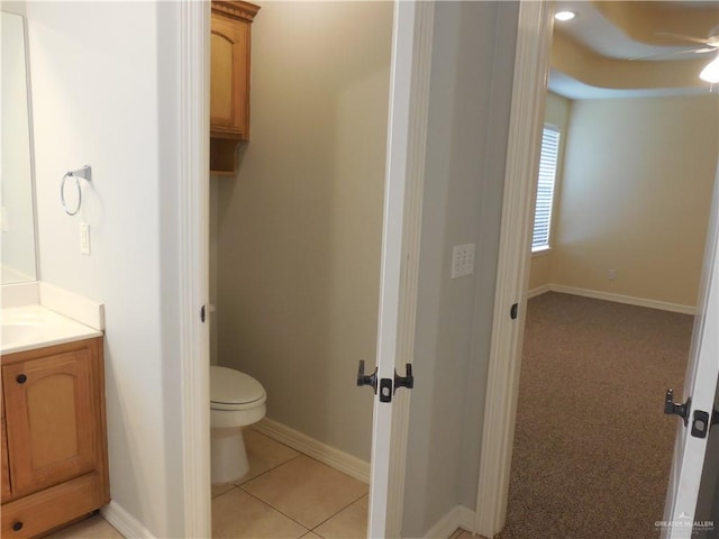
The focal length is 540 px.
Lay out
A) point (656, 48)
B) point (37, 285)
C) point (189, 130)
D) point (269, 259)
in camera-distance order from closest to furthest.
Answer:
point (189, 130) → point (37, 285) → point (269, 259) → point (656, 48)

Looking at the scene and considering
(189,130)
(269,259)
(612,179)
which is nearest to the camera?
(189,130)

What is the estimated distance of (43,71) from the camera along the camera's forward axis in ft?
7.01

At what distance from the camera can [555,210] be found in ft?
22.4

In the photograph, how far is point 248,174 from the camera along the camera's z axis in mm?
2814

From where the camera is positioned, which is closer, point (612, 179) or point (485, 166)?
point (485, 166)

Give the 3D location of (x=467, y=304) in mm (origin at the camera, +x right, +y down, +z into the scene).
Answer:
(406, 133, 2027)

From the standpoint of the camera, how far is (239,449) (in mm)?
2516

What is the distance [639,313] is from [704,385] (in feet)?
18.1

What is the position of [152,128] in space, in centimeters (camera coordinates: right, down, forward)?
(-63, -43, 165)

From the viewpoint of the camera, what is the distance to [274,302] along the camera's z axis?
2.81 m

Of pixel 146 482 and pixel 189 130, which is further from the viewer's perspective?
pixel 146 482

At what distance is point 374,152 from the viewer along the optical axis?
231 cm

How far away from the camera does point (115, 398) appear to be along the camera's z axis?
2.04 metres

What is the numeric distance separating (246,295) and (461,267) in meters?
1.41

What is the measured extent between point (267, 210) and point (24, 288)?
3.71 feet

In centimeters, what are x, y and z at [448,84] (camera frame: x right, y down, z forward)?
(28, -59, 172)

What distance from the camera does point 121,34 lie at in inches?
67.8

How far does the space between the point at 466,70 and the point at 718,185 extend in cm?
82

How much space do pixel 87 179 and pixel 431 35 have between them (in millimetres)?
1317

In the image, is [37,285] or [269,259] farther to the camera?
[269,259]

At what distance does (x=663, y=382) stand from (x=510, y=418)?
250 cm

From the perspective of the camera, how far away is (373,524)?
51.4 inches
